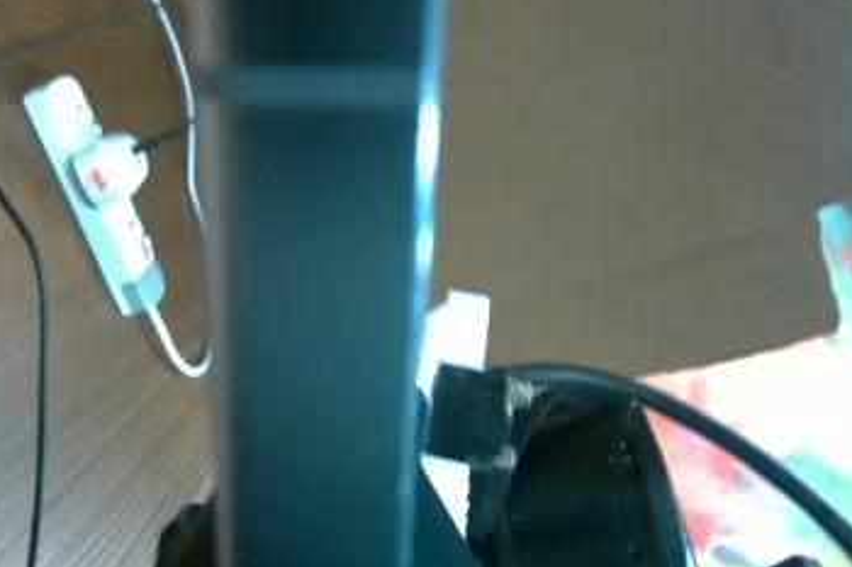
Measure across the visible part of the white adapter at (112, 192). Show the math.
True size ≈ 20.5 cm
Edges: (60, 78), (161, 297)
Size in the image = √((161 − 60)² + (297 − 78)²) = 241 px
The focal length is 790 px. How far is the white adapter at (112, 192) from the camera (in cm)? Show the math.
Distance from the camera = focal length × true size / size in the image = 790 × 20.5 / 241 = 67.2 cm
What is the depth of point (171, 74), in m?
0.898
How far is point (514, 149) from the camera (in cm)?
96.1
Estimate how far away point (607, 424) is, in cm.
25.7
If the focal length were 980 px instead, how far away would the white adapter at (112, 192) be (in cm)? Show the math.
Distance from the camera = focal length × true size / size in the image = 980 × 20.5 / 241 = 83.4 cm
